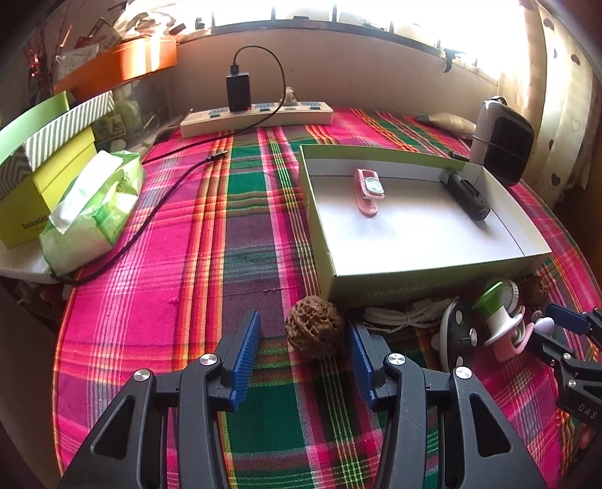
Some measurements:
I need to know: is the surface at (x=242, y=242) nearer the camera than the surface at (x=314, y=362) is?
No
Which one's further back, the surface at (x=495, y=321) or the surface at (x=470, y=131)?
surface at (x=470, y=131)
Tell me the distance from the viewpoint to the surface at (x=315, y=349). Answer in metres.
0.101
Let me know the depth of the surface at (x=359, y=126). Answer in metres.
0.348
